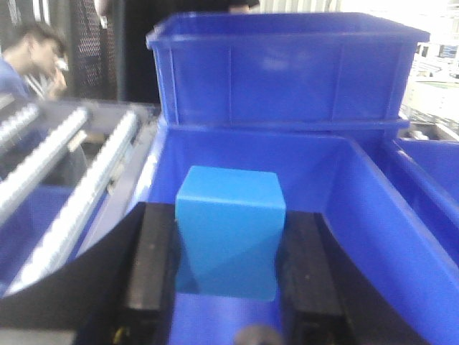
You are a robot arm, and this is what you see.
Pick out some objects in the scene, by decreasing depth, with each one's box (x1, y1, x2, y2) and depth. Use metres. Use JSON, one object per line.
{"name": "blue plastic bin", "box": [149, 128, 459, 345], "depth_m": 0.673}
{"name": "blue plastic bin", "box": [147, 13, 429, 130], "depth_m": 0.615}
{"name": "blue plastic bin", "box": [375, 139, 459, 264], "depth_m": 0.546}

